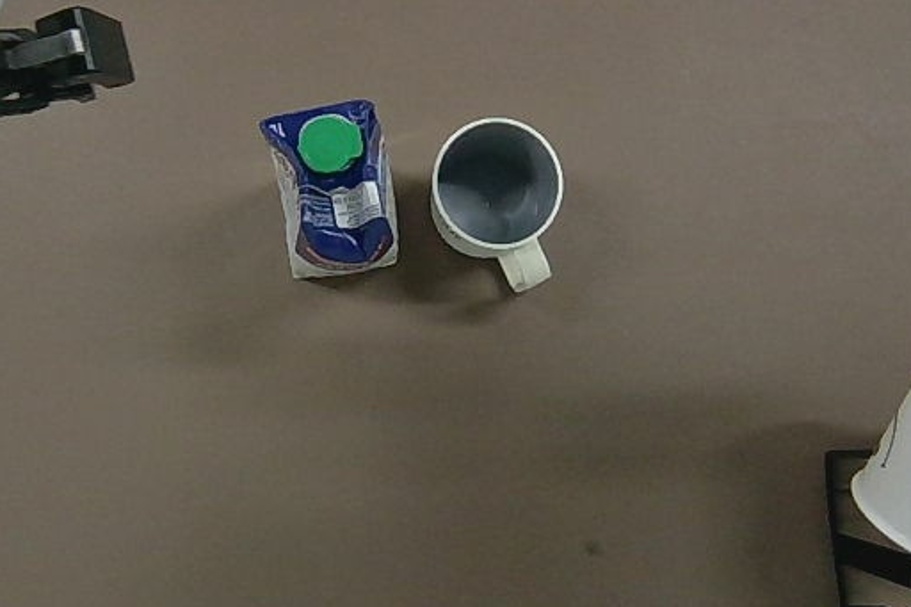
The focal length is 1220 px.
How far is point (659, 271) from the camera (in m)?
0.850
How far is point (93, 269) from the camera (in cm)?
85.3
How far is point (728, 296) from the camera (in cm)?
85.0
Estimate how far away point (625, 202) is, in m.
0.859
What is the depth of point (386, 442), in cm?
84.3
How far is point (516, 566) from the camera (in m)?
0.836
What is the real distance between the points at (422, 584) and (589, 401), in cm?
17.1
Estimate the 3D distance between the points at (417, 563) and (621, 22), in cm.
40.9
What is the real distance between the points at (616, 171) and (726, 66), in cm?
11.1
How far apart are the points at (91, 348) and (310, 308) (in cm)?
15.5
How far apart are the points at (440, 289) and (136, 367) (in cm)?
21.9
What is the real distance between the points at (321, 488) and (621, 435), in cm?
21.1
